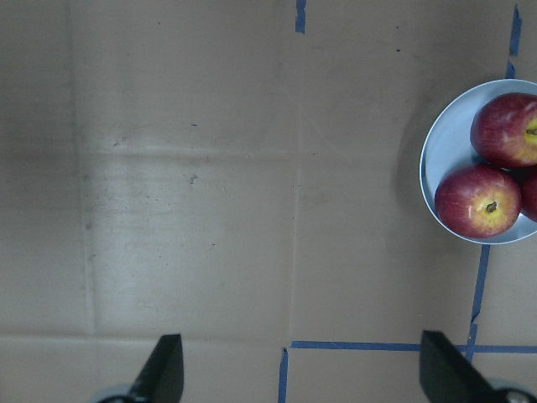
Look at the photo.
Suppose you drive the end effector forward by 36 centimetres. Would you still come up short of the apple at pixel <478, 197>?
No.

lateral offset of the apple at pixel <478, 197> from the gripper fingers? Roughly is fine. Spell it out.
Twenty centimetres right.

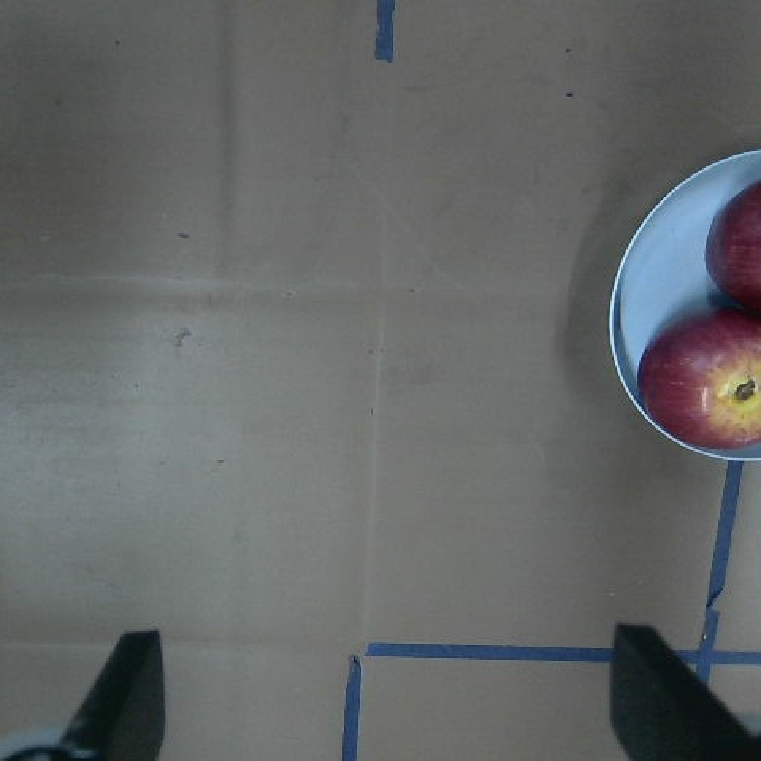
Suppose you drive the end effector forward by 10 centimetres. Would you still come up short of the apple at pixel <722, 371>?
Yes.

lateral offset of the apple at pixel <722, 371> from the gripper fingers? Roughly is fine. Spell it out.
Twenty centimetres right.

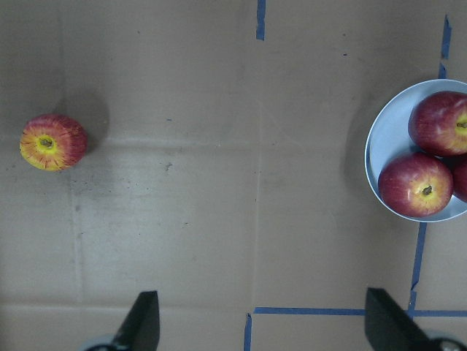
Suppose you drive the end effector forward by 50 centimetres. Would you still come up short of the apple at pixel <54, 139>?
No.

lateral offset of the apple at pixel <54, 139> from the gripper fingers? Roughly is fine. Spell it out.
Twenty-two centimetres left.

